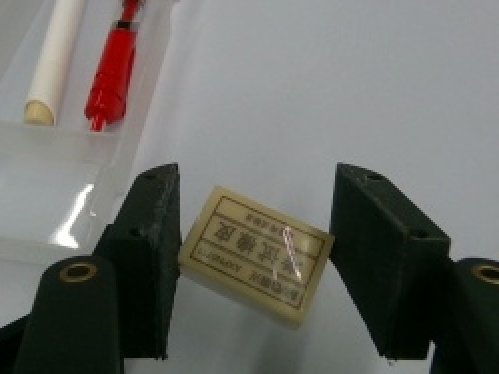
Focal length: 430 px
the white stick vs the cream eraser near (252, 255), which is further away the white stick
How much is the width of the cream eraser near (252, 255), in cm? roughly 3.0 cm
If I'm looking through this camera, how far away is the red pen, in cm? roughly 16.5 cm
